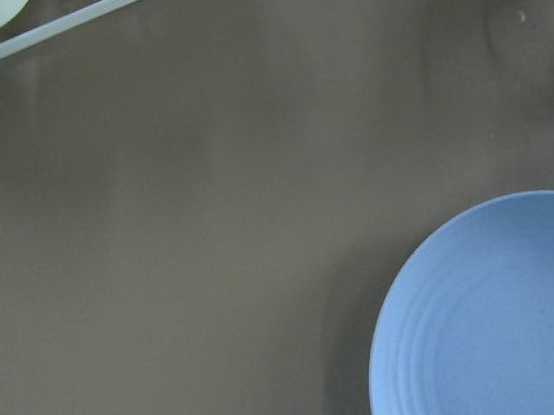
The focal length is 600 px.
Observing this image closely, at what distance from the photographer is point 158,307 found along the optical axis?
0.39 m

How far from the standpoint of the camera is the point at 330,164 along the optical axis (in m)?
0.40

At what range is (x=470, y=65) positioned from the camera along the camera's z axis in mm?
402

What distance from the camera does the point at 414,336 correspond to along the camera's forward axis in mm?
379

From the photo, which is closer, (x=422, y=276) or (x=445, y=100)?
(x=422, y=276)

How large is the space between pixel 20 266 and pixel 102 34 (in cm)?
16.0

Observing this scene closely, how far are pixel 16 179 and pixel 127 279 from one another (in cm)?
9.7

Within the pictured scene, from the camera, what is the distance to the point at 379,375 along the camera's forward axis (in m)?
0.37

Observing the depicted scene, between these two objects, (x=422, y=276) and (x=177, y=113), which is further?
(x=177, y=113)

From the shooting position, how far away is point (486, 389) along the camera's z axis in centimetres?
37.9

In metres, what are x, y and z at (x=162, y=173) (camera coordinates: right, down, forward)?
(-0.074, -0.022, 0.395)

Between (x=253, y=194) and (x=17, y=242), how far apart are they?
0.15 metres

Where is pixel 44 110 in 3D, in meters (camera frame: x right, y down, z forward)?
(-0.151, -0.064, 0.399)

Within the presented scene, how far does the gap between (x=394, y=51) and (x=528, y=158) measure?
0.12 meters

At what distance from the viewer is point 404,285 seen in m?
0.37

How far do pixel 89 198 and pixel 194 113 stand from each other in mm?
87

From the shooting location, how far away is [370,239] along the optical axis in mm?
391

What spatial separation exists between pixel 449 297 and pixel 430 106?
127 mm

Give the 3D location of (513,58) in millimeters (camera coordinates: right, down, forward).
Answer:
(162, -102, 403)

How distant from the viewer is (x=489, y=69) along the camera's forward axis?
0.40 meters
